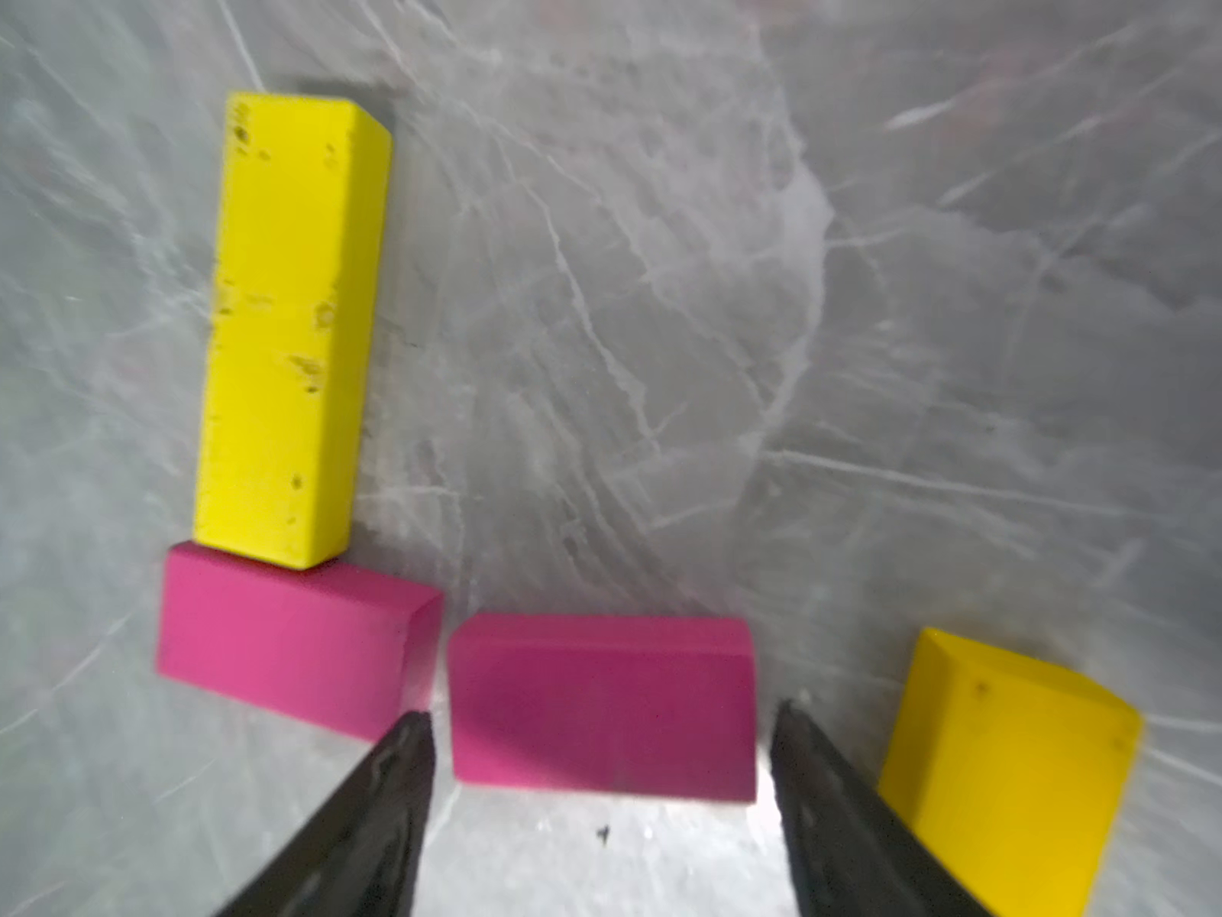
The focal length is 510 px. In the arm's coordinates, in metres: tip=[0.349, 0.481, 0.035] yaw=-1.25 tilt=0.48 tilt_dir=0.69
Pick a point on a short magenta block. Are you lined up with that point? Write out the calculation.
Short magenta block: at (600, 708)
Going straight down, the gripper lands at: (584, 742)
Offset right in the picture ~ 0.003 m
Offset up in the picture ~ 0.006 m
Picture right, in the arm's axes = (cos(yaw), sin(yaw)) = (cos(-1.25), sin(-1.25)) = (0.315, -0.949)
Picture up, in the arm's axes = (-sin(yaw), cos(yaw)) = (0.949, 0.315)
Move = offset right * picture right + offset up * picture up = 0.003 * (0.315, -0.949) + 0.006 * (0.949, 0.315) = (0.007, -0.001) m
New position = tip + move = (0.349, 0.481) + (0.007, -0.001) = (0.356, 0.480) m
Distance to move = sqrt(0.007**2 + (-0.001)**2) = 0.007 m
Lined up (within 0.02 m)? 0.007 < 0.02, so yes
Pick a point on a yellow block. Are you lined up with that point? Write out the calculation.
Yellow block: at (1005, 762)
Going straight down, the gripper lands at: (584, 742)
Offset right in the picture ~ 0.071 m
Offset up in the picture ~ 0.002 m
Picture right, in the arm's axes = (cos(yaw), sin(yaw)) = (cos(-1.25), sin(-1.25)) = (0.315, -0.949)
Picture up, in the arm's axes = (-sin(yaw), cos(yaw)) = (0.949, 0.315)
Move = offset right * picture right + offset up * picture up = 0.071 * (0.315, -0.949) + 0.002 * (0.949, 0.315) = (0.024, -0.067) m
New position = tip + move = (0.349, 0.481) + (0.024, -0.067) = (0.373, 0.414) m
Distance to move = sqrt(0.024**2 + (-0.067)**2) = 0.071 m
Lined up (within 0.02 m)? 0.071 >= 0.02, so no
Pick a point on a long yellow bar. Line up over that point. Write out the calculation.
Long yellow bar: at (287, 334)
Going straight down, the gripper lands at: (584, 742)
Offset right in the picture ~ -0.062 m
Offset up in the picture ~ 0.072 m
Picture right, in the arm's axes = (cos(yaw), sin(yaw)) = (cos(-1.25), sin(-1.25)) = (0.315, -0.949)
Picture up, in the arm's axes = (-sin(yaw), cos(yaw)) = (0.949, 0.315)
Move = offset right * picture right + offset up * picture up = -0.062 * (0.315, -0.949) + 0.072 * (0.949, 0.315) = (0.049, 0.082) m
New position = tip + move = (0.349, 0.481) + (0.049, 0.082) = (0.398, 0.563) m
Distance to move = sqrt(0.049**2 + 0.082**2) = 0.096 m
Lined up to begin with (within 0.02 m)? 0.096 >= 0.02, so no
